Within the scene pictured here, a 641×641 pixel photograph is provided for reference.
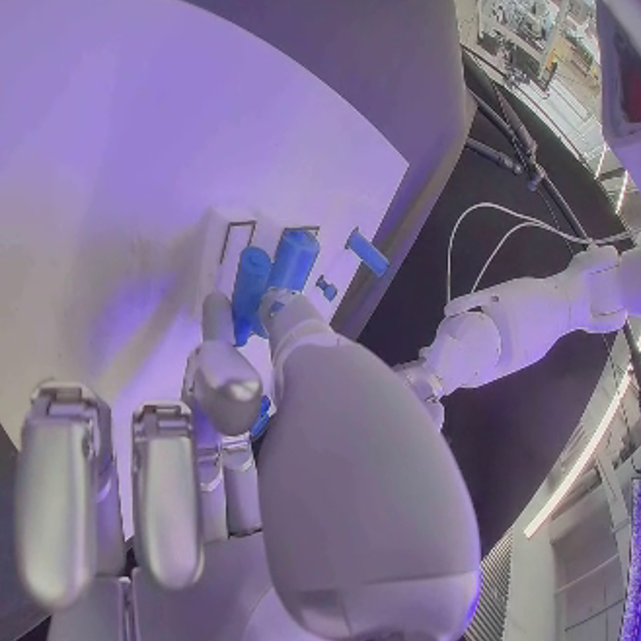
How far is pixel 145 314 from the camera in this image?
4.26 inches

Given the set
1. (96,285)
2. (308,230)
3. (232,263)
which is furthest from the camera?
(308,230)

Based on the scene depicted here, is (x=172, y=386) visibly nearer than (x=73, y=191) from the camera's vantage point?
No

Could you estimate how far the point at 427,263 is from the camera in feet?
2.41

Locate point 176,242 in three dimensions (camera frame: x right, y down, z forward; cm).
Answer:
(-6.3, -3.0, 10.6)

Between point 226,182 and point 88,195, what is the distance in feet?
0.21

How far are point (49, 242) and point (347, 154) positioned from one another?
7.38 inches

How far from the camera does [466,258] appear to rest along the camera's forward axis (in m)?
0.68

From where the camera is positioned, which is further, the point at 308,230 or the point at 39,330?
the point at 308,230

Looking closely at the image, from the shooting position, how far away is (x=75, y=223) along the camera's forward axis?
0.06m

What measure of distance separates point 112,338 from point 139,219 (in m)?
0.05

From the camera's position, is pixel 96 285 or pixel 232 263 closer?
pixel 96 285

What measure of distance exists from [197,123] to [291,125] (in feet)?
0.19

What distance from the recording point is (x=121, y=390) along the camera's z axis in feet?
0.38

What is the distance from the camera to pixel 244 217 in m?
0.12

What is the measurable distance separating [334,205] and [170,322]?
0.480 feet

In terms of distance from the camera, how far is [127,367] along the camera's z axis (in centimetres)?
11.2

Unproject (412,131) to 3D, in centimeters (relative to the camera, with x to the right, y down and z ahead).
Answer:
(10.7, -17.1, 26.9)

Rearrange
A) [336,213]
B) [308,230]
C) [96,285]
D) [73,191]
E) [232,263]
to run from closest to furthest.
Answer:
[73,191] < [96,285] < [232,263] < [308,230] < [336,213]

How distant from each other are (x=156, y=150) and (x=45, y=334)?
0.07 m

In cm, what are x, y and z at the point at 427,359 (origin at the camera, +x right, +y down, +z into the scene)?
(17.5, 4.5, 41.3)

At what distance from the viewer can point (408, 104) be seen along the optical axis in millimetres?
227

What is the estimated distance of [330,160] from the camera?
0.574 ft
